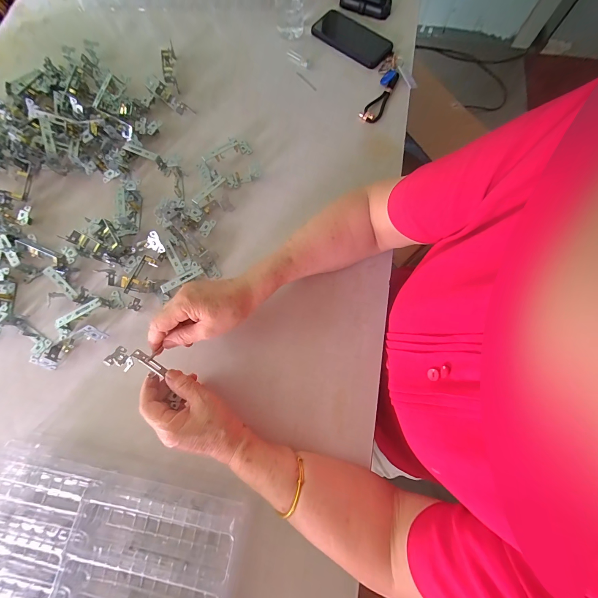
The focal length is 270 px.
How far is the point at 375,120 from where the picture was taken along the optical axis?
50.8 centimetres

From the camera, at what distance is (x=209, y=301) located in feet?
1.05

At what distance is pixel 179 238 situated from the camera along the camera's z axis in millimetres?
448

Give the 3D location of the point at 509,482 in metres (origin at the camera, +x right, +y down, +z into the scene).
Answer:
(0.158, 0.137, 0.199)

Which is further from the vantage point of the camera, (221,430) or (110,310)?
(110,310)

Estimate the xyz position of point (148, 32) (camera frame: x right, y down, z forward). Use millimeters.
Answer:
(-323, -572, 571)

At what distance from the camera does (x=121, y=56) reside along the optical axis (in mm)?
559

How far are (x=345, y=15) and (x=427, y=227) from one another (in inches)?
24.30

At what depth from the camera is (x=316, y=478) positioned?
0.32m

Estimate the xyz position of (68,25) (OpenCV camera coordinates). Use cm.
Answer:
(-49.0, -58.1, 56.5)

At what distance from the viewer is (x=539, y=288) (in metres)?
0.19

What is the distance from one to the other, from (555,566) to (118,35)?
101.8 centimetres

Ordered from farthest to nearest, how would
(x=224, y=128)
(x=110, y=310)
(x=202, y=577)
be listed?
1. (x=224, y=128)
2. (x=110, y=310)
3. (x=202, y=577)

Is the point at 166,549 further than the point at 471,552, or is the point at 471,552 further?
the point at 166,549

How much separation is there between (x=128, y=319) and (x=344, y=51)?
26.46 inches

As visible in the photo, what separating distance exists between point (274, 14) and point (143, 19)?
301 mm

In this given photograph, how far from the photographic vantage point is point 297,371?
0.40m

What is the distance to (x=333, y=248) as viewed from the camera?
1.217 feet

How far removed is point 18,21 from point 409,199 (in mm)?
940

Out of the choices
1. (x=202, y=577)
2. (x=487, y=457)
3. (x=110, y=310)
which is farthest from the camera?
(x=110, y=310)

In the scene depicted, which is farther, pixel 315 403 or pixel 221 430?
pixel 315 403

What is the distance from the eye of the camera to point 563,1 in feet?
4.35

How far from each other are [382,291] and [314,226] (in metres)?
0.15
